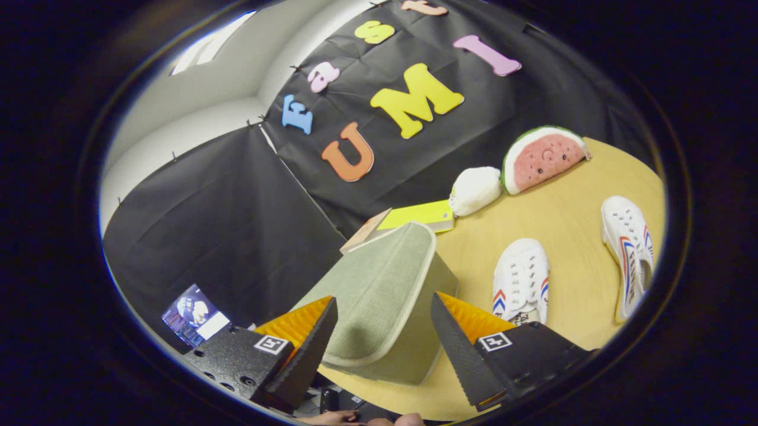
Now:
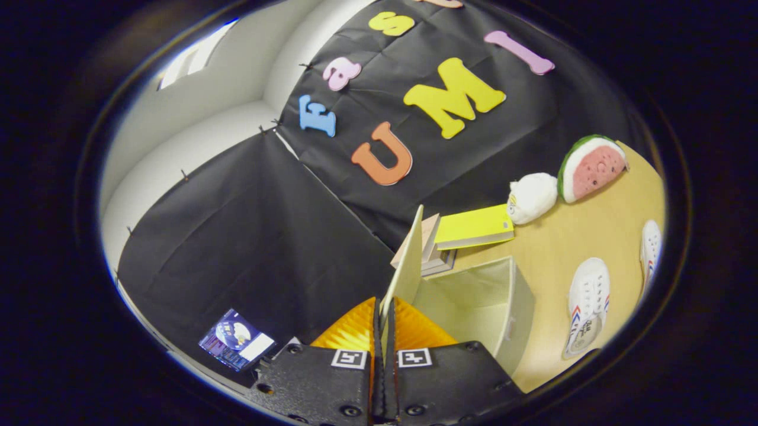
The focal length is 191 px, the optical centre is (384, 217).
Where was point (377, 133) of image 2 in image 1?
[345, 132]
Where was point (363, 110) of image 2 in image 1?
[336, 111]
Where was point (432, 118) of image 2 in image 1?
[393, 119]
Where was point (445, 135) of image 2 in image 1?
[404, 135]
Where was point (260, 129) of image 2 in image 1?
[247, 123]
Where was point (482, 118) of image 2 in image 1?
[440, 119]
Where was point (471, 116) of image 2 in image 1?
[429, 117]
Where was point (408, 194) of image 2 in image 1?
[368, 190]
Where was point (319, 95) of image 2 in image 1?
[302, 95]
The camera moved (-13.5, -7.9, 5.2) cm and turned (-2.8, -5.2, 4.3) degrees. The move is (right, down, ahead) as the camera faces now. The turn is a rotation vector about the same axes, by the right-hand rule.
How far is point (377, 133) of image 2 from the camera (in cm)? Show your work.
Match in image 1: (345, 132)
Lens distortion: too large to triangulate
Depth ~ 87.4 cm
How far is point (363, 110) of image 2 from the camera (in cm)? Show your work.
Match in image 1: (336, 111)
Lens distortion: too large to triangulate
Depth ~ 82.8 cm
